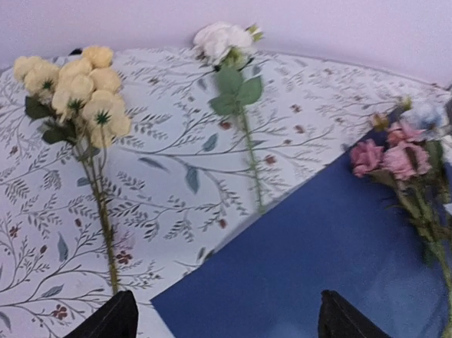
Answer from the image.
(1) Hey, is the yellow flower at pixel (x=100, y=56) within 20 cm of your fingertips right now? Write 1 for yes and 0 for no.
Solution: 0
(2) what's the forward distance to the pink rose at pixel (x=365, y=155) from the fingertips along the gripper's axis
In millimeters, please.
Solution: Still 219 mm.
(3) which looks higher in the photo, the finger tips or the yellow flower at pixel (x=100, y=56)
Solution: The yellow flower at pixel (x=100, y=56) is higher in the photo.
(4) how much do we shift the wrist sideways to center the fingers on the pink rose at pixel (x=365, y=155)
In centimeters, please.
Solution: It comes to 18 cm to the right.
